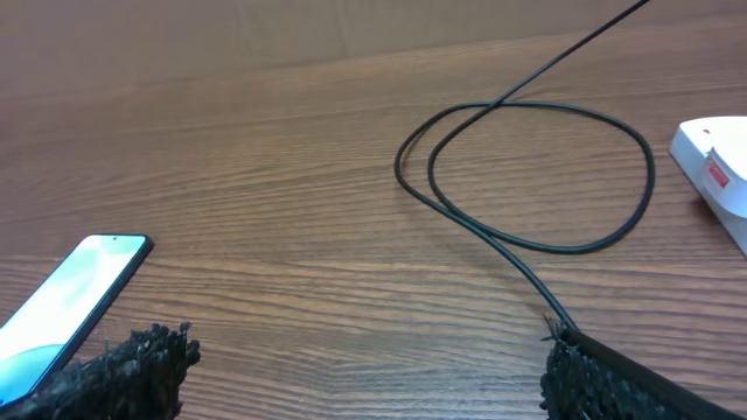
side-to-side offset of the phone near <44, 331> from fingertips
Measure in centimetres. left: 24.0 centimetres
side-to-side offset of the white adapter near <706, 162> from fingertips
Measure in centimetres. right: 21.0 centimetres
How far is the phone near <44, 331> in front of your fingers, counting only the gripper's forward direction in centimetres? around 14.0 centimetres
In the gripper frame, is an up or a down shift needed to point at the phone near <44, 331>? down
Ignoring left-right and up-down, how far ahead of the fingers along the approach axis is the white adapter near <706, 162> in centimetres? around 15.5 centimetres
